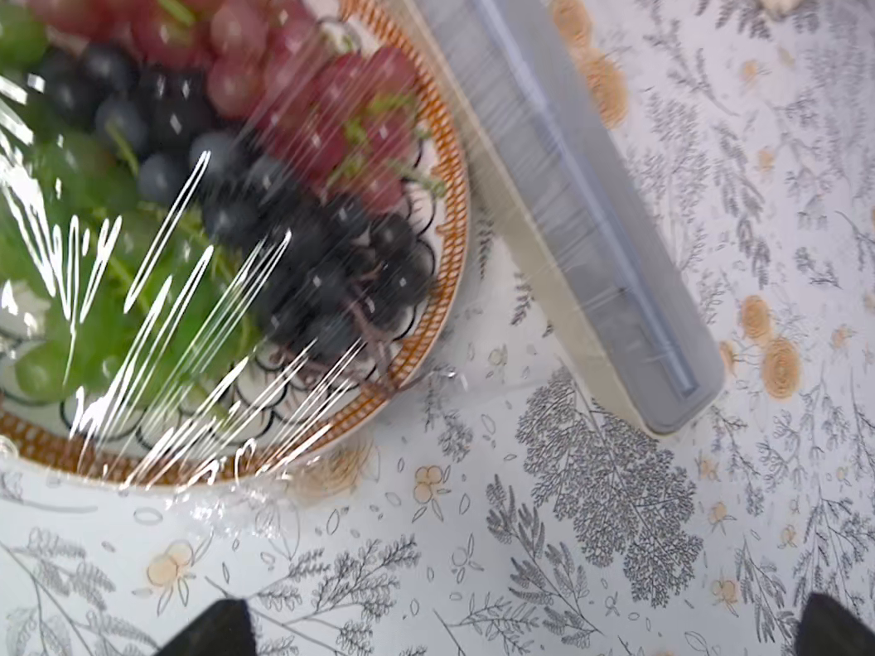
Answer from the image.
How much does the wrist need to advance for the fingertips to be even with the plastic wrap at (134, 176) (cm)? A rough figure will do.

I'd say 13 cm.

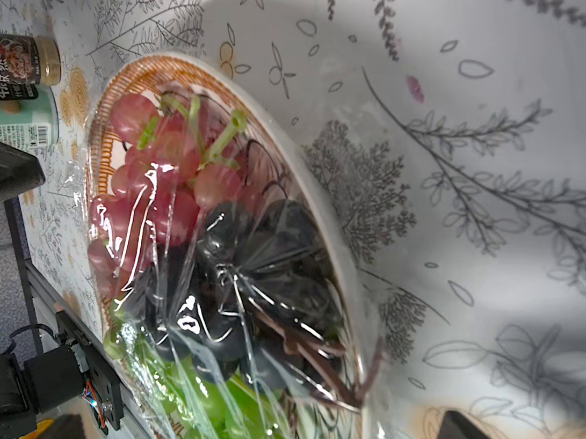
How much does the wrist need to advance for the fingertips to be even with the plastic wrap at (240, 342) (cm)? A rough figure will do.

I'd say 3 cm.

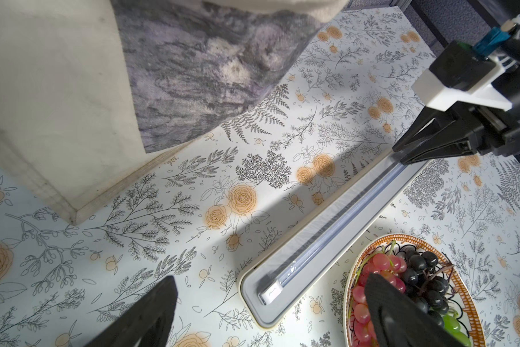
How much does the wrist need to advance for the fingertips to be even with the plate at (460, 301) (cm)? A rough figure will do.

I'd say 10 cm.

